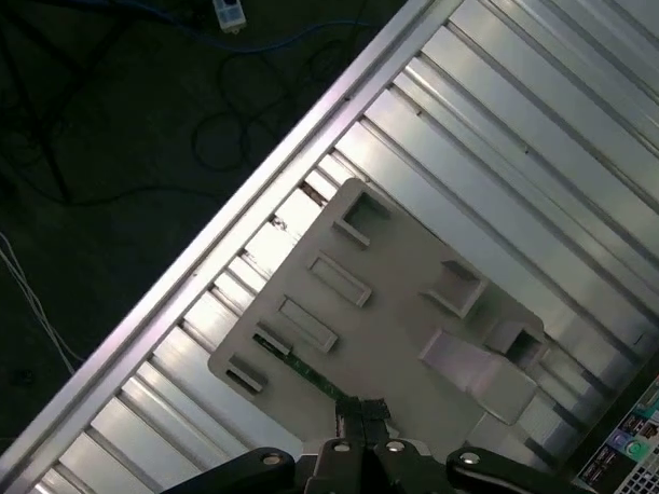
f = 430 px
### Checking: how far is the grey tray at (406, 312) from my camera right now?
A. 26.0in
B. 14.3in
B.

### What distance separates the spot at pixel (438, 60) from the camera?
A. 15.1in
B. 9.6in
A.

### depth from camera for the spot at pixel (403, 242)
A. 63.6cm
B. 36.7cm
B.

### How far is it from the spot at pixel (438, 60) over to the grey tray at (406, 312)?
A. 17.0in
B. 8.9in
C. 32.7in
B.

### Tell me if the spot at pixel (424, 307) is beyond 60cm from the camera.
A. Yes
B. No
B.

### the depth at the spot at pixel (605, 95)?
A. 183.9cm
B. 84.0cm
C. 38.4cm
C.

